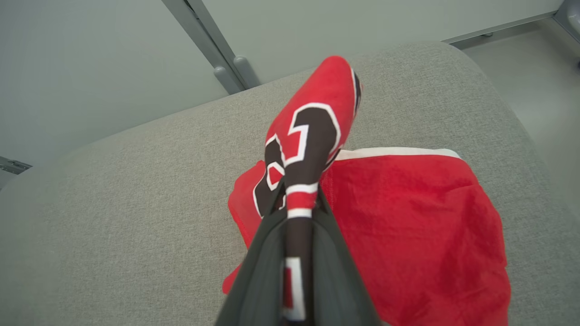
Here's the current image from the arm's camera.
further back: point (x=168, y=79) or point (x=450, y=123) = point (x=168, y=79)
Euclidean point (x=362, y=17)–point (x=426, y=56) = 0.218 m
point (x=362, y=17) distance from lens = 0.456 m
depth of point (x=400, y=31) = 0.503 m
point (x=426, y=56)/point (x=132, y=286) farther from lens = point (x=426, y=56)
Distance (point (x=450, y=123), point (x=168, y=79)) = 0.626 m
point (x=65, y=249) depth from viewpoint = 0.324 m
